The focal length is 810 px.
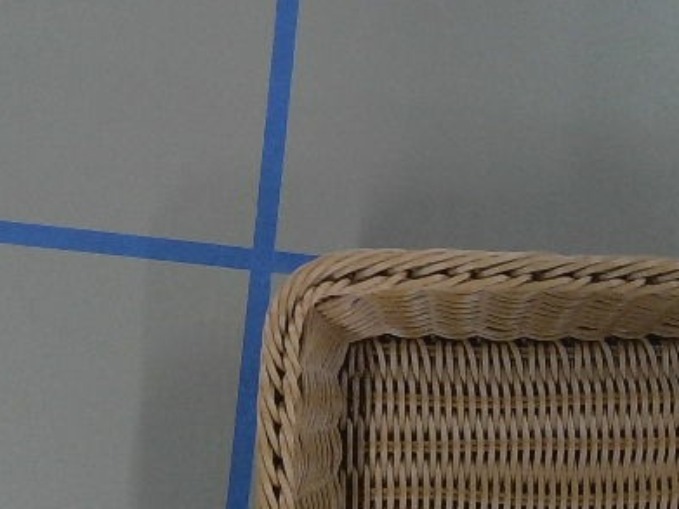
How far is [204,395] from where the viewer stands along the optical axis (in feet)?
1.19

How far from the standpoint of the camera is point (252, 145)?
0.37m

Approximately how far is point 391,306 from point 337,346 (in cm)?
3.2

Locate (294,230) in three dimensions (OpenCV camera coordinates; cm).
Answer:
(-2.1, -1.1, 37.3)

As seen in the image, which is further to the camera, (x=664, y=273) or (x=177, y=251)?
(x=177, y=251)

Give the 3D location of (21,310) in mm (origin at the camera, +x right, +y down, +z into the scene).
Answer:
(-142, 25, 356)

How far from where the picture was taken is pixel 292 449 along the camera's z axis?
30.1 centimetres

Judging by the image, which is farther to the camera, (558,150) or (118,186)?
(558,150)

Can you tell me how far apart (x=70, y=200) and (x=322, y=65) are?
0.431 ft

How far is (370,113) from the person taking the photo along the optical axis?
1.250ft

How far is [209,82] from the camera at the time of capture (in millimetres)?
373

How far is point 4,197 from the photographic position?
35.9 centimetres

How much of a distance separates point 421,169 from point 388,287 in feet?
0.30

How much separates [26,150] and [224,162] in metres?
0.09

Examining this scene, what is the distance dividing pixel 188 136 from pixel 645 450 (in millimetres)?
251

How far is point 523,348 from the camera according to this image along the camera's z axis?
36.8 centimetres

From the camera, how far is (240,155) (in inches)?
14.67

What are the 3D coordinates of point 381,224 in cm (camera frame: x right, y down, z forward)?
(1.9, -1.4, 37.8)

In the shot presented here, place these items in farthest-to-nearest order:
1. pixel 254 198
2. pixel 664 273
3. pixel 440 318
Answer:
pixel 254 198, pixel 440 318, pixel 664 273

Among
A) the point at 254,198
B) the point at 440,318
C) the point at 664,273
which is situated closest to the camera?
the point at 664,273

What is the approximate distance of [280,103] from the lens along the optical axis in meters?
0.38

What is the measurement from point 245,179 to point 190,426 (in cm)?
11.5
